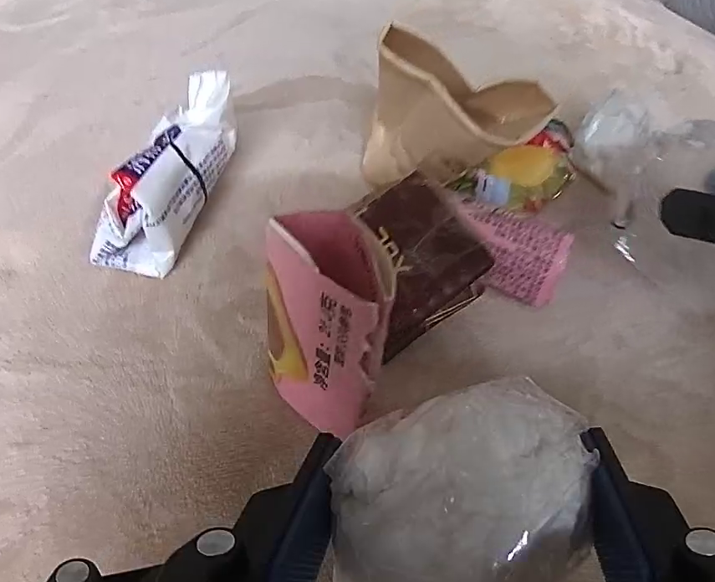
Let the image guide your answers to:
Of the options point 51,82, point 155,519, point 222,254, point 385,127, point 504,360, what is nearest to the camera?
point 155,519

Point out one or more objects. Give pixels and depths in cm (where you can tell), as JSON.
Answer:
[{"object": "beige blanket", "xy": [2, 386]}, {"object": "crumpled clear plastic bag", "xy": [462, 528]}, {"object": "pink carton", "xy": [328, 327], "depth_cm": 12.8}, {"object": "white wrapper", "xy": [169, 185], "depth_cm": 18.5}, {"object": "brown wrapper", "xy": [428, 252], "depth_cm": 17.5}, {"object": "tan paper bag", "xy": [444, 118], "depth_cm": 17.9}]

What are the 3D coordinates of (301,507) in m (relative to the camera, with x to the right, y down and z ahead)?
(-0.011, 0.038, 0.086)

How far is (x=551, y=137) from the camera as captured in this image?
26.8cm

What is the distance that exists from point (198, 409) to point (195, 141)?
0.351 feet

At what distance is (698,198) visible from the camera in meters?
0.16

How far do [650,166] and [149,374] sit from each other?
20.5 centimetres

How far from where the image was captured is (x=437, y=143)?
193 millimetres

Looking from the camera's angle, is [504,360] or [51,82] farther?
[51,82]

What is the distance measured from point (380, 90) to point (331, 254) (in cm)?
10.7

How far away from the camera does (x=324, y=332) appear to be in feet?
0.42

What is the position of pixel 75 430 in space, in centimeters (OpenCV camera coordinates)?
(-9.2, 4.1, 14.3)

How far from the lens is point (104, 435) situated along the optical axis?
0.14 metres

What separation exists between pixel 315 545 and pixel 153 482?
0.07 metres

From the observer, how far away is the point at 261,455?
0.484 ft

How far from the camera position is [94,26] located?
357mm

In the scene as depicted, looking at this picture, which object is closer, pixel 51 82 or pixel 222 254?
pixel 222 254

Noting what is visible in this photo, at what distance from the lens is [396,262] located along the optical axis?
0.578 feet
